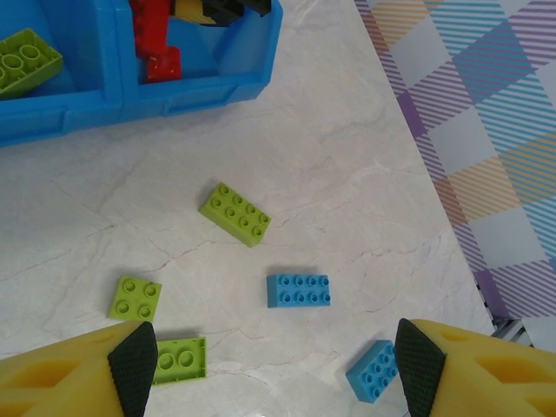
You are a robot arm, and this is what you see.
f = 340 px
1. Rotate the picture so its left edge becomes the top. Is the long lime brick at (x=234, y=213) now above or below the square lime brick at (x=135, y=298)?
below
2. To pass between the long lime brick at (x=234, y=213) and the square lime brick at (x=135, y=298) without going around either, which side of the square lime brick at (x=135, y=298) should the fingers skim past, right or left?
right
